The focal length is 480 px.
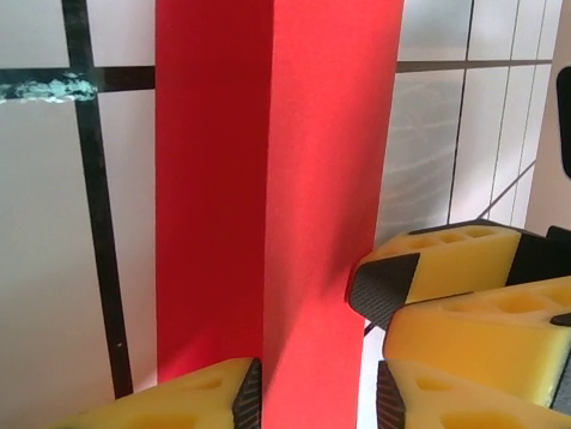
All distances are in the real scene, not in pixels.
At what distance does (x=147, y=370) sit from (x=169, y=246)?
2.7 cm

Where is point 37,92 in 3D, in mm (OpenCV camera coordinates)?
(-35, -17, 69)

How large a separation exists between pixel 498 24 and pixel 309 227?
223 mm

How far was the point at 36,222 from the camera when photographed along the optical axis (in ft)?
0.239

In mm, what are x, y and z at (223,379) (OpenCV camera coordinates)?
(-10, 28, 82)

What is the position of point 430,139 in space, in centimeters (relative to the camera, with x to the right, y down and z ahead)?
(6.4, -3.3, 20.4)

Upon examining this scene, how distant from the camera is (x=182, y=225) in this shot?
0.089 meters

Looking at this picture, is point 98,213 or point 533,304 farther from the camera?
point 533,304

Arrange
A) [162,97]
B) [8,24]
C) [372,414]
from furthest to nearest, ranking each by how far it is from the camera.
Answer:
[372,414], [162,97], [8,24]

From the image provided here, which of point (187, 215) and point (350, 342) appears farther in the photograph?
point (350, 342)

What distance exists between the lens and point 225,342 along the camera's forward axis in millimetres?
92

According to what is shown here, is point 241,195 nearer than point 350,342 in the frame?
Yes

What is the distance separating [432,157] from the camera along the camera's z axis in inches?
8.32

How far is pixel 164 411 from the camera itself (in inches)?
2.87

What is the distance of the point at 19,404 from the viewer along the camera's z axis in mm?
77

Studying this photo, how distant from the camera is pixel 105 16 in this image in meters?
0.075

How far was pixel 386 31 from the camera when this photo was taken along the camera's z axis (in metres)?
0.128

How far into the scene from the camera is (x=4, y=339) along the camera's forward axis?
2.86 inches

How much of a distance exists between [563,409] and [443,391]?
0.148 ft

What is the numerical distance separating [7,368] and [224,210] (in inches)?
1.61

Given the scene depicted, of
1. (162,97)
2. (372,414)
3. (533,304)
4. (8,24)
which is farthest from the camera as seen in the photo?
(372,414)

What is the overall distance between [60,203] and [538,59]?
41.4 centimetres

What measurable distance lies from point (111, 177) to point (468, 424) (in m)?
0.070
